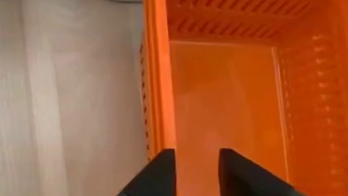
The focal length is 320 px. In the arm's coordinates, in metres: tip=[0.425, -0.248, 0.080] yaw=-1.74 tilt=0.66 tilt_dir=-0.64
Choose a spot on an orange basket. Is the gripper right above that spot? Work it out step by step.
Orange basket: at (250, 106)
Where the gripper would land: (139, 175)
Offset right in the image ≈ 0.073 m
Offset up in the image ≈ 0.047 m
Image right, in the arm's axes = (cos(yaw), sin(yaw)) = (cos(-1.74), sin(-1.74)) = (-0.168, -0.986)
Image up, in the arm's axes = (-sin(yaw), cos(yaw)) = (0.986, -0.168)
Move = offset right × image right + offset up × image up = 0.073 × (-0.168, -0.986) + 0.047 × (0.986, -0.168) = (0.034, -0.080) m
Target = tip + move = (0.425, -0.248) + (0.034, -0.080) = (0.459, -0.328) m
Distance to move = √(0.034² + (-0.080)²) = 0.087 m
Lined up (within 0.02 m)? 0.087 ≥ 0.02, so no
